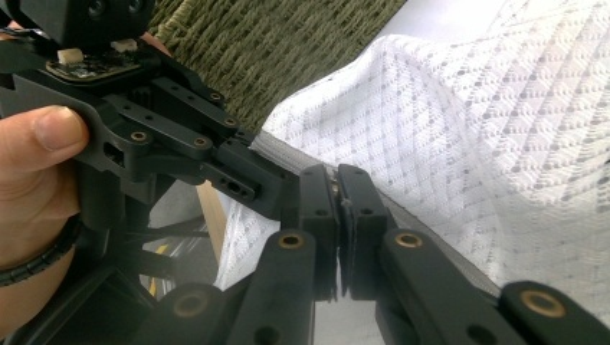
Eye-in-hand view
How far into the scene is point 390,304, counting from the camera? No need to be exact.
Approx. 68 millimetres.
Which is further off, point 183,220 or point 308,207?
Point 183,220.
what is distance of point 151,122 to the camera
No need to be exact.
Approx. 137 millimetres.
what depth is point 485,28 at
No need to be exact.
Approx. 199 millimetres.
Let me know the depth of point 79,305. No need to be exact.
Approx. 351 millimetres.
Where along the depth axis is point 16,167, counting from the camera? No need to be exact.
Approx. 123 millimetres.
